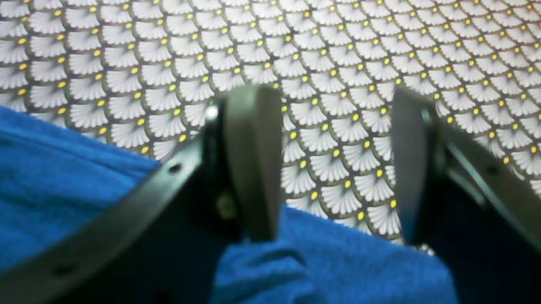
How far apart are the spot at pixel [365, 278] and the spot at pixel [190, 184] in real space, point to point? Answer in a sentence.
Answer:
The distance separating the spot at pixel [365, 278] and the spot at pixel [190, 184] is roughly 20.2 centimeters.
How far apart are the spot at pixel [38, 90] and the spot at pixel [524, 269] in real space, point to point? Answer in a sentence.
Answer:
The distance separating the spot at pixel [38, 90] and the spot at pixel [524, 269] is roughly 35.9 centimeters.
How far apart are the spot at pixel [344, 38] and the spot at pixel [38, 150] in real space, point to point? Answer in a sentence.
Answer:
The distance separating the spot at pixel [344, 38] and the spot at pixel [38, 150] is roughly 26.4 centimeters.
What is the depth value of the spot at pixel [524, 269]? Answer in a sentence.
Answer:
The distance between the lens and the spot at pixel [524, 269] is 5.7 centimeters.
